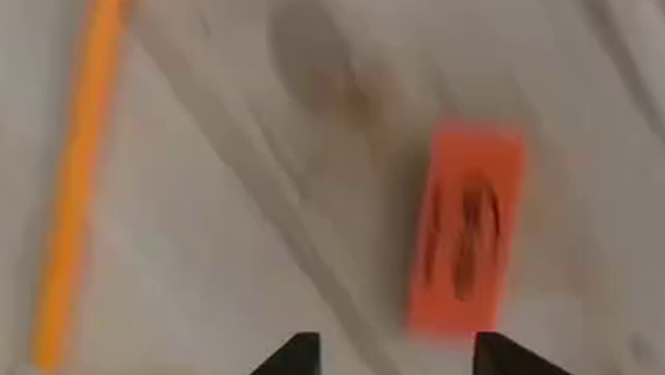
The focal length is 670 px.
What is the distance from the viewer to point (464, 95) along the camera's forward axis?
0.143 m

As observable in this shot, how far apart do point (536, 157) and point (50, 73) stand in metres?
0.110

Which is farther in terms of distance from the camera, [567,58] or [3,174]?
[3,174]

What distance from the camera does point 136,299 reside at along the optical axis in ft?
0.530

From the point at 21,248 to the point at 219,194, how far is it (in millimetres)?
53

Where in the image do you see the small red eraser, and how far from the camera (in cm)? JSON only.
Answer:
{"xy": [466, 256], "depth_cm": 14.0}

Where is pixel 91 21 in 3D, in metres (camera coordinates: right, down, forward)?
(-0.052, -0.035, 0.148)

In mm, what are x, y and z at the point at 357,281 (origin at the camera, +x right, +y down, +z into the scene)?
(6, 22, 153)

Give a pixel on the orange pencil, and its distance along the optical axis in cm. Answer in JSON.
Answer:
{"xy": [87, 139], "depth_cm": 15.3}

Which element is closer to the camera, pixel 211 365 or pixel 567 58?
pixel 567 58

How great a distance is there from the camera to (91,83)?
0.151m

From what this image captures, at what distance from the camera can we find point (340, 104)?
14.7cm

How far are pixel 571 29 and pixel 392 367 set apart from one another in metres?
0.084

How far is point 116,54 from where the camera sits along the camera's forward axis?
0.500ft

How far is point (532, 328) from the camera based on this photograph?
149 mm

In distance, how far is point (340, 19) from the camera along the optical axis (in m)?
0.144

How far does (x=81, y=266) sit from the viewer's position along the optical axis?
162 millimetres
